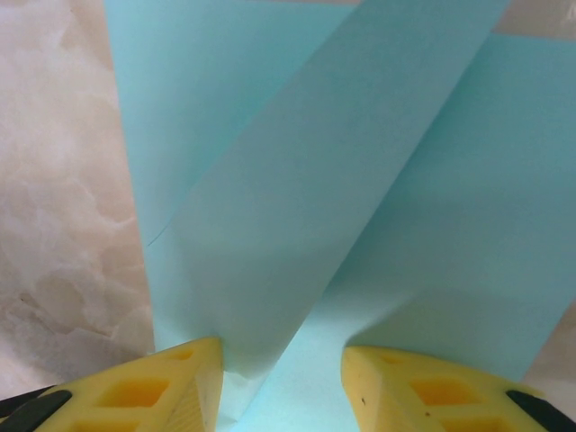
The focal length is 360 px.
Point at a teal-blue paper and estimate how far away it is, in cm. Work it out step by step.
Position in the image: (459, 274)
Edge pixels: (373, 217), (549, 331)
Apparent span = sqrt((549 - 373)^2 + (331 - 217)^2) = 210 px
Real span: about 4.0 cm
Distance from the camera = focal length * real span / apparent span = 360 * 4.0 / 210 = 6.9 cm
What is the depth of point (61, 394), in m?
0.063
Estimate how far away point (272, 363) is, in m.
0.101
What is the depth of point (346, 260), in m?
0.077
